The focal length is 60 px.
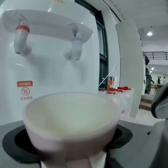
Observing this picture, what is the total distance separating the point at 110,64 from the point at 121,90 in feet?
2.549

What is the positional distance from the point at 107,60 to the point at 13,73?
145.4cm

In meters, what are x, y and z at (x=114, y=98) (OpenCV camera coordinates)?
(0.296, 0.133, 0.581)

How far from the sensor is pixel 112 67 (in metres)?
1.238

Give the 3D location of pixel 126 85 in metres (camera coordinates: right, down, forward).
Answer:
(0.758, 0.013, 1.062)

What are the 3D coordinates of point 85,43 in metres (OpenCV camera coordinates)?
(0.010, -0.120, 0.170)

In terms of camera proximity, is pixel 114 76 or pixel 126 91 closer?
pixel 126 91

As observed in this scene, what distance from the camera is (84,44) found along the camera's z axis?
169mm

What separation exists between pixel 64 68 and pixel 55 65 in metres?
0.024

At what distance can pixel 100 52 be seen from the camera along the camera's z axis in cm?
127.6

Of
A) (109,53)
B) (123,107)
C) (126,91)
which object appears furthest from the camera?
(109,53)

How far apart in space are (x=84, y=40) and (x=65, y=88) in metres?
0.147

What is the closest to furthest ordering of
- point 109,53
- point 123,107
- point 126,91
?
1. point 123,107
2. point 126,91
3. point 109,53

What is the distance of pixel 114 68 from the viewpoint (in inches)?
46.34

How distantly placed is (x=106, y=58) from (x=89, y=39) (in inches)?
50.41

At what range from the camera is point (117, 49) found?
1.134 meters

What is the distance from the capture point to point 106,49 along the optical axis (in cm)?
126.8

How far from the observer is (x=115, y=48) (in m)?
1.157

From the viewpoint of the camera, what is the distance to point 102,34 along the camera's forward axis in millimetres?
1241

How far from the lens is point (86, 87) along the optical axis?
18.0 centimetres

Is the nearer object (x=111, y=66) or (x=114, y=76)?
(x=114, y=76)

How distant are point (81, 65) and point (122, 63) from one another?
1226 mm
